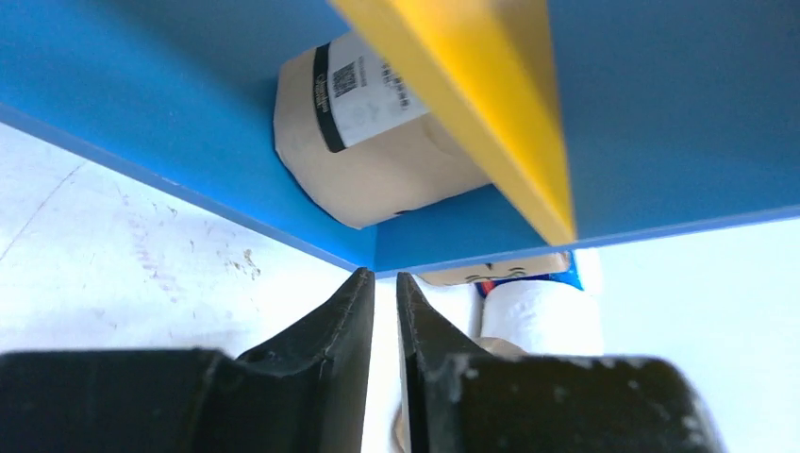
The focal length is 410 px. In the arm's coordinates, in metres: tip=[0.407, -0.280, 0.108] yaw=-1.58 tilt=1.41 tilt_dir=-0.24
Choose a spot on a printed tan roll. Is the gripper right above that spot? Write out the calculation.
Printed tan roll: pixel (374, 158)
Where the gripper would land: (227, 307)
Offset right in the picture ≈ 0.017 m
Offset up in the picture ≈ 0.069 m
Picture right, in the arm's axes = (cos(yaw), sin(yaw)) = (cos(-1.58), sin(-1.58)) = (-0.009, -1.000)
Picture up, in the arm's axes = (-sin(yaw), cos(yaw)) = (1.000, -0.009)
Move = offset right · picture right + offset up · picture up = 0.017 · (-0.009, -1.000) + 0.069 · (1.000, -0.009) = (0.069, -0.018) m
New position = tip + move = (0.407, -0.280) + (0.069, -0.018) = (0.476, -0.298) m
Distance to move = √(0.069² + (-0.018)²) = 0.071 m
Lined up (within 0.02 m)? 0.071 ≥ 0.02, so no
